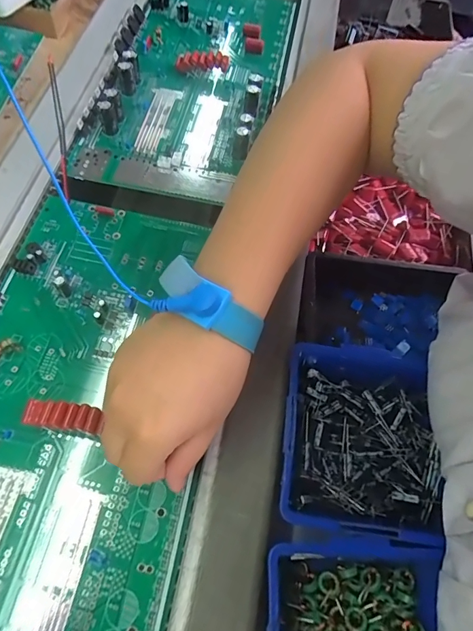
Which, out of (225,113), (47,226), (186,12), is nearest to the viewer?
(47,226)

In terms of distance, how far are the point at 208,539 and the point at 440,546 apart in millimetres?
141

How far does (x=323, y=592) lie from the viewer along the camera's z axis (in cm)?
29.4

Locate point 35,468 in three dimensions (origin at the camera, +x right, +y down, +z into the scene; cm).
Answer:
(-13.2, 9.9, 27.6)

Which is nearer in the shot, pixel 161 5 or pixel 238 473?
pixel 238 473

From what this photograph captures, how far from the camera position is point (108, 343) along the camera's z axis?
0.315 meters

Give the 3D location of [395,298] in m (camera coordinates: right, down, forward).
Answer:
(0.147, -0.017, 0.390)

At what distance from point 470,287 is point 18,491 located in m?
0.324

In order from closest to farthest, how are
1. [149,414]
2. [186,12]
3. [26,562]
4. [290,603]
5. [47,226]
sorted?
[149,414]
[26,562]
[290,603]
[47,226]
[186,12]

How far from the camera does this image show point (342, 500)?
0.981 feet

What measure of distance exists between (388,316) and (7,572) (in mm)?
340

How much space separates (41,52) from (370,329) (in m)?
0.466

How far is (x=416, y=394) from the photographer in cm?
33.0

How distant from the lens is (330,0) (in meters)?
0.503

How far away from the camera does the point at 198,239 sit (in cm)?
36.2

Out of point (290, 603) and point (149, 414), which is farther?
point (290, 603)

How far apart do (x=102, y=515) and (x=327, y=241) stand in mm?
299

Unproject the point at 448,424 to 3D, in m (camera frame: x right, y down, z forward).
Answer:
(0.128, 0.065, 0.259)

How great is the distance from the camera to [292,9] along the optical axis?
50.6 cm

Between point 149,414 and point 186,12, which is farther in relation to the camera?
point 186,12

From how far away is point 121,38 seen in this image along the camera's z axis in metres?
0.444

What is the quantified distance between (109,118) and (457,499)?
412mm

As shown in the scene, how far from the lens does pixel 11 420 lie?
0.287 m
